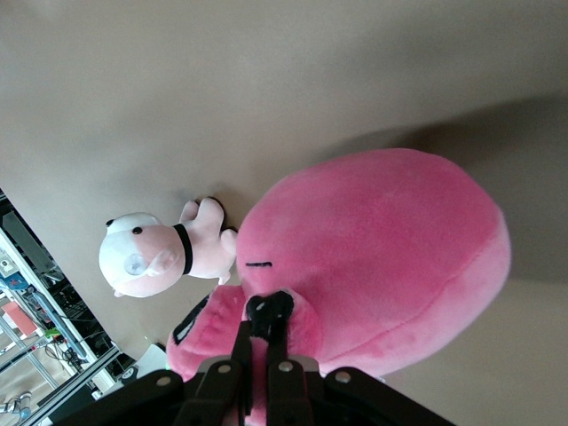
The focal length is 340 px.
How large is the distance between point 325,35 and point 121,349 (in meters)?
1.801

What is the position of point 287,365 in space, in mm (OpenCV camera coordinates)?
(0, 52, 117)

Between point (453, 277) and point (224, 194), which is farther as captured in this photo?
point (224, 194)

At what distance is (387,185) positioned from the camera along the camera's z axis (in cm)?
20.4

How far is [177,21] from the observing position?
38.0 centimetres

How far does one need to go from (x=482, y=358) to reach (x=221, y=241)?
354 millimetres

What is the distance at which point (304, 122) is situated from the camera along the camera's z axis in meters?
0.348

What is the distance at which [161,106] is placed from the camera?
1.564ft

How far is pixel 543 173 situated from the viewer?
0.810 feet

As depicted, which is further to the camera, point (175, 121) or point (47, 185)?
point (47, 185)

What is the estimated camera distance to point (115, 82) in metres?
0.514

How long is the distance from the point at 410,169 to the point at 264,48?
0.669ft

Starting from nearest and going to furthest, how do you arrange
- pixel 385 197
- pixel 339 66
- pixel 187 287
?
pixel 385 197 → pixel 339 66 → pixel 187 287

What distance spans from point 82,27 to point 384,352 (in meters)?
0.582

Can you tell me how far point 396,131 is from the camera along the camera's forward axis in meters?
0.297

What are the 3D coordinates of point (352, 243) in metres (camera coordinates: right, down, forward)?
(0.035, 0.015, 0.181)

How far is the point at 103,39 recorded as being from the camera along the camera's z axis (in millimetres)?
478

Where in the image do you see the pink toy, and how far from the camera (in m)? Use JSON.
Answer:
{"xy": [382, 257], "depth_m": 0.176}
